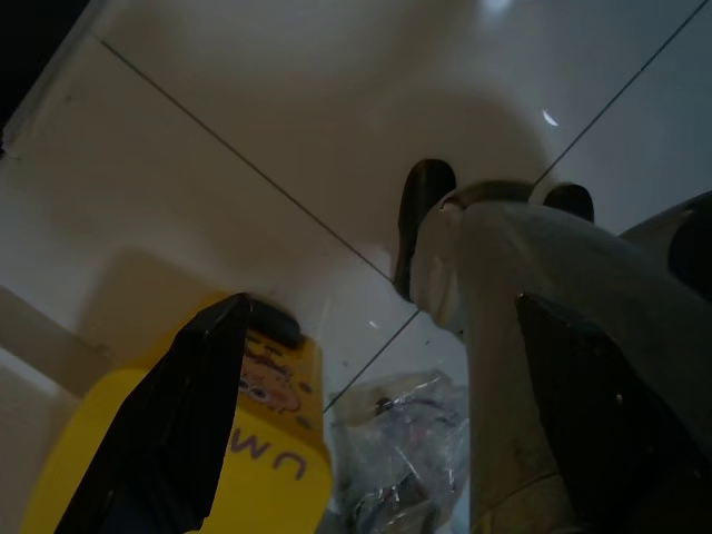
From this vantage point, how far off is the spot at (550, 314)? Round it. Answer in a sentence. The spot at (550, 314) has a depth from the camera of 10 cm.
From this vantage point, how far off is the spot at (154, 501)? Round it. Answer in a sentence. The spot at (154, 501) has a depth from the camera of 7 cm.
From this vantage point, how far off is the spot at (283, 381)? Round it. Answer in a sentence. The spot at (283, 381) has a depth from the camera of 48 cm.
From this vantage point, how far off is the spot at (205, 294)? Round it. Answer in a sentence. The spot at (205, 294) has a depth from the camera of 59 cm.
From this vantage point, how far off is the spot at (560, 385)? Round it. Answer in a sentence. The spot at (560, 385) has a depth from the camera of 9 cm.
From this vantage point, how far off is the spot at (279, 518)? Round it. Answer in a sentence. The spot at (279, 518) has a depth from the camera of 38 cm.
